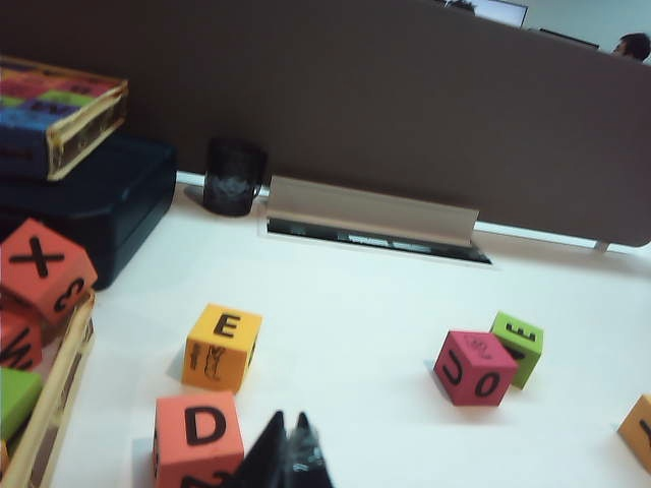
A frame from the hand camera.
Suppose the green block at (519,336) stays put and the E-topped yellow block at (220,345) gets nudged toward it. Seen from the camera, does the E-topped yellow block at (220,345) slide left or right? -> right
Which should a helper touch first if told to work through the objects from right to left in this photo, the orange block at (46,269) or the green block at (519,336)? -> the green block
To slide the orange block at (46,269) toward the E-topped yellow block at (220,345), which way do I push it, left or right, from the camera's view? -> right
